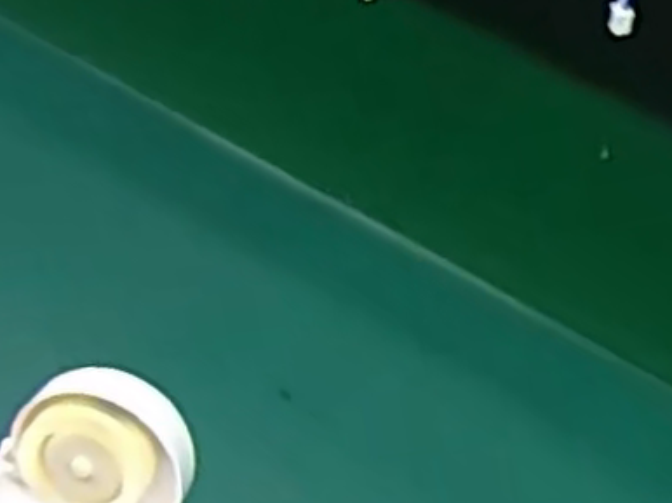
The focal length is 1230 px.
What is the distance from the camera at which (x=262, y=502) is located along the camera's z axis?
51.0 cm

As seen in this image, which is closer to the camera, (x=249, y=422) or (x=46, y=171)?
(x=249, y=422)

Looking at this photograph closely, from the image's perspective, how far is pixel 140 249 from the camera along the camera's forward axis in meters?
0.558

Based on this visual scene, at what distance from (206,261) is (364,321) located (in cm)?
7.8

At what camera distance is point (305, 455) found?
51.4 cm

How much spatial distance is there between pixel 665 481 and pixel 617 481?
0.063 ft

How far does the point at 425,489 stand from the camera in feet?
1.662

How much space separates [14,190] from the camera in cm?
57.4

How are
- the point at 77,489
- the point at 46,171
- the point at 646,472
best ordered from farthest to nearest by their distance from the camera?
the point at 46,171
the point at 646,472
the point at 77,489

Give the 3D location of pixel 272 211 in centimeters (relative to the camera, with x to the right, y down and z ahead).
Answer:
(-2.9, -1.8, 55.9)

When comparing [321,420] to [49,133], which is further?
[49,133]

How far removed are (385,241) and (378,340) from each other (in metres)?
0.049

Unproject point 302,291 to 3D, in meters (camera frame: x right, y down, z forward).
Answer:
(-0.015, 0.018, 0.542)

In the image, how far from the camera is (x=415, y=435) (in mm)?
512

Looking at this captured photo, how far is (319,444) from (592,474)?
112 millimetres

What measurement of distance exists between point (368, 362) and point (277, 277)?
0.058m

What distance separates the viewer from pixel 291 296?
1.774ft

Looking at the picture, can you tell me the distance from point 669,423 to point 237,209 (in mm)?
210

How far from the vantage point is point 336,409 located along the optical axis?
518 millimetres

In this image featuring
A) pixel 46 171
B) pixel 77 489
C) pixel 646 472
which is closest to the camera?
pixel 77 489

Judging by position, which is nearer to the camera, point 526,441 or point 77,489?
point 77,489

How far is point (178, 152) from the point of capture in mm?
576

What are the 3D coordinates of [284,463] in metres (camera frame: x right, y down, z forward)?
(-0.021, 0.088, 0.513)
